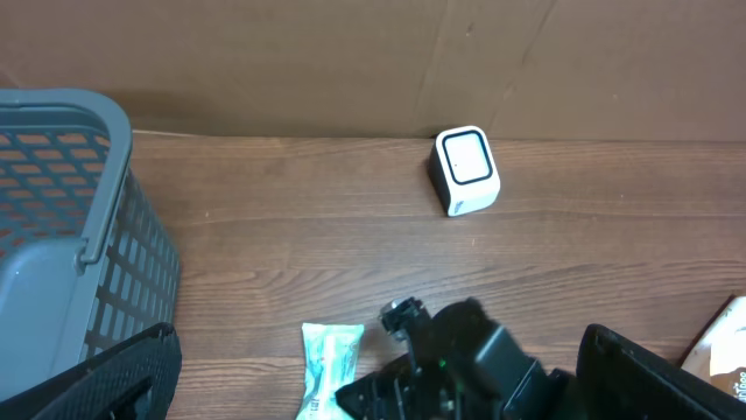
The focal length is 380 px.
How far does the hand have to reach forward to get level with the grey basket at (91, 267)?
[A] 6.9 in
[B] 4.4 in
[A]
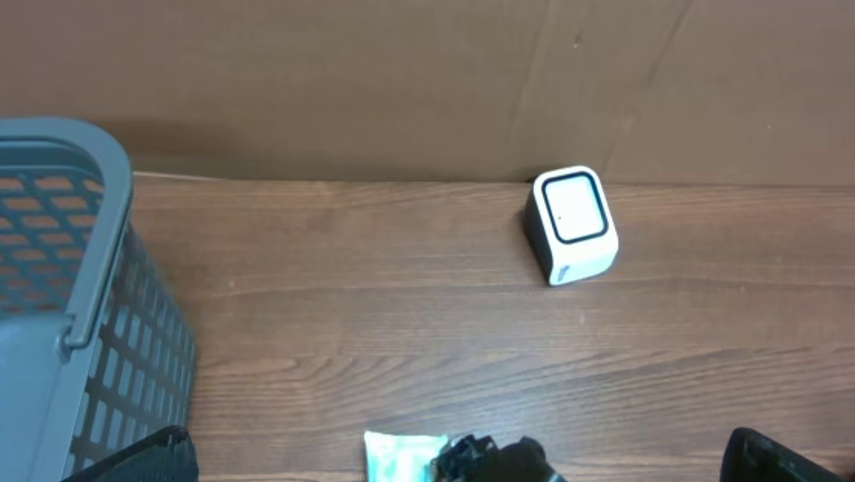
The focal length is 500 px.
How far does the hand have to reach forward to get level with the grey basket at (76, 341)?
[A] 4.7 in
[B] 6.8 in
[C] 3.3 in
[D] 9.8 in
[B]
